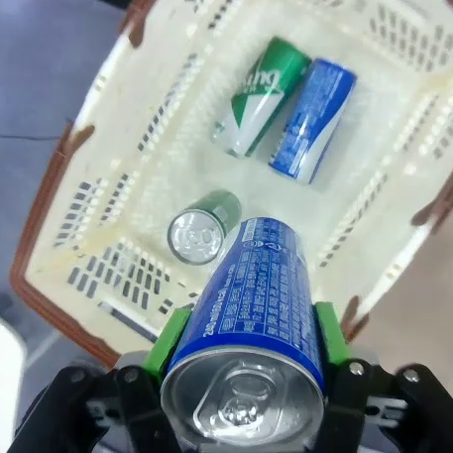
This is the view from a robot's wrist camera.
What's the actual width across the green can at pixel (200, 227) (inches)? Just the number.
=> 1.7
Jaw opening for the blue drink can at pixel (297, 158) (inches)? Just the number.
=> 1.8
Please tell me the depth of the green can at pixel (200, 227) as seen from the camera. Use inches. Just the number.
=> 12.1
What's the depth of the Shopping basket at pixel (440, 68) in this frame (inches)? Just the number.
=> 11.1
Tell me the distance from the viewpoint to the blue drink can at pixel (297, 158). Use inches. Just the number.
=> 14.0
